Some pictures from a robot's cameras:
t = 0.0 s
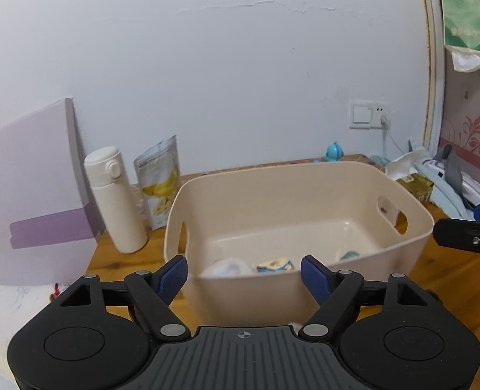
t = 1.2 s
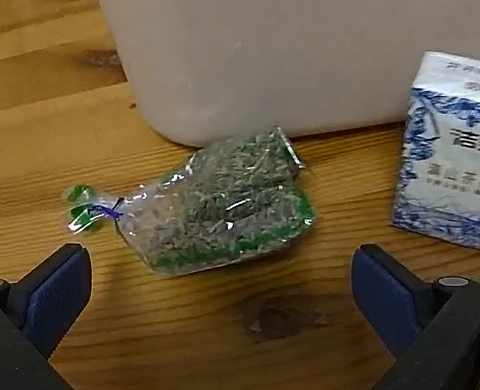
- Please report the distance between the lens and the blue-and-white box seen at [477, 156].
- 15.5 cm
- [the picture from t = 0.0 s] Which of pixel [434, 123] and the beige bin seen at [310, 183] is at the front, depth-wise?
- the beige bin seen at [310, 183]
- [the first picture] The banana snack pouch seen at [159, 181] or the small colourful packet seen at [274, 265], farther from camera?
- the banana snack pouch
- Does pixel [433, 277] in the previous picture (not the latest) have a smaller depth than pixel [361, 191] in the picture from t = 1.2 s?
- no
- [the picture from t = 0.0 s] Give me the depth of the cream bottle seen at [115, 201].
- 34.5 cm
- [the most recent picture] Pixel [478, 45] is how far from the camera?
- 18.6 cm
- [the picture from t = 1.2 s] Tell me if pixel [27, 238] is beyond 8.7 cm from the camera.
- yes
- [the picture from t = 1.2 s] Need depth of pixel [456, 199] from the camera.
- 17.1 cm
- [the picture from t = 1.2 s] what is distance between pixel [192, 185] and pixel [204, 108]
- 3.5 cm
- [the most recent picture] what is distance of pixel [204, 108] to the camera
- 20.1 cm
